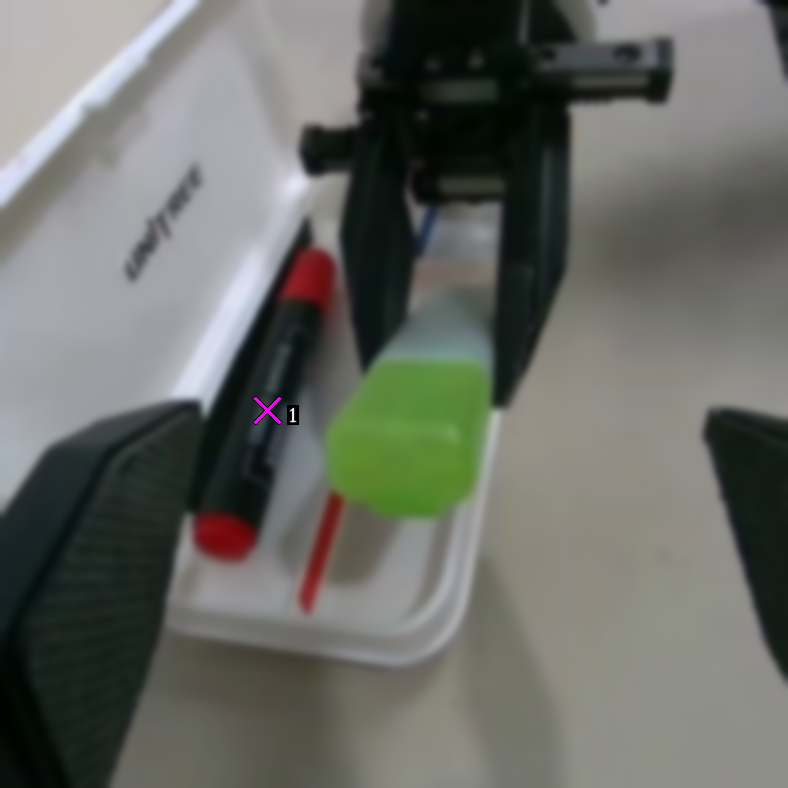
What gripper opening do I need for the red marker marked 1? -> It measures about 16 mm.
